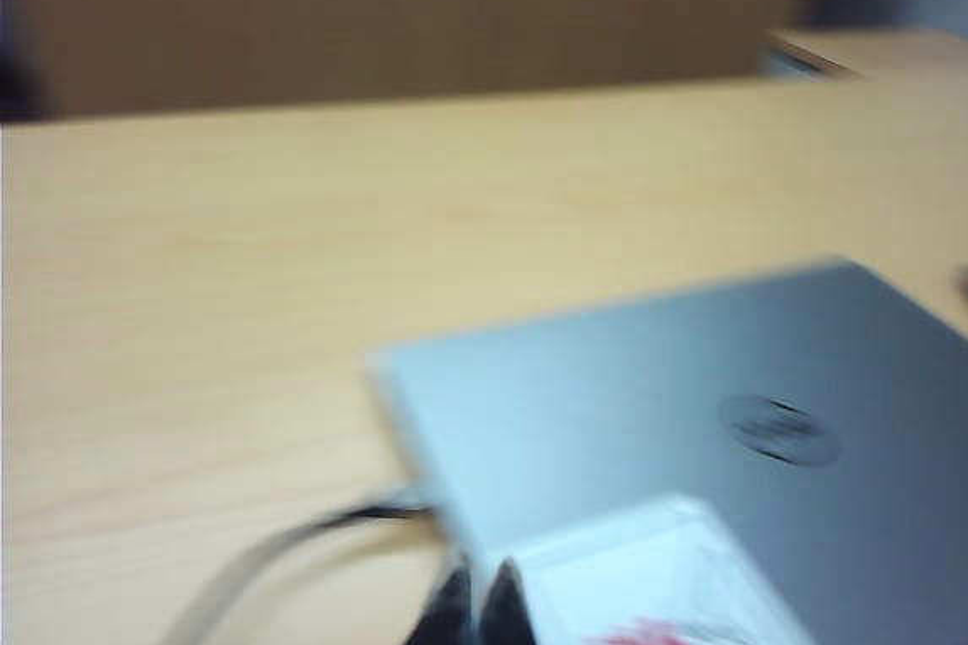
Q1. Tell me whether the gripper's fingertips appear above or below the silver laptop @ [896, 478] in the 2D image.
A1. In the 2D image, the gripper's fingertips are below the silver laptop @ [896, 478].

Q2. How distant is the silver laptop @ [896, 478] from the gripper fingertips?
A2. It's 298 mm.

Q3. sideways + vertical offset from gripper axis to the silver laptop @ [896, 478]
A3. Shift 159 mm to the right and 161 mm down.

